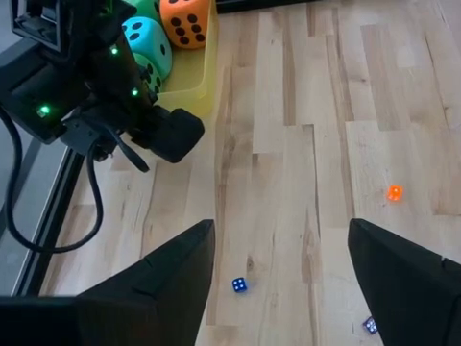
[request] Leave the leftmost of the two items and take the other. Which one gets taken, the orange small die at (394, 192) or the blue small die at (238, 283)?
[reply] the orange small die
[request] If a card slides sideways across the lens and the orange small die at (394, 192) is still visible after the blue small die at (238, 283) is hidden, which side did the card come from, left or right?
[reply] left
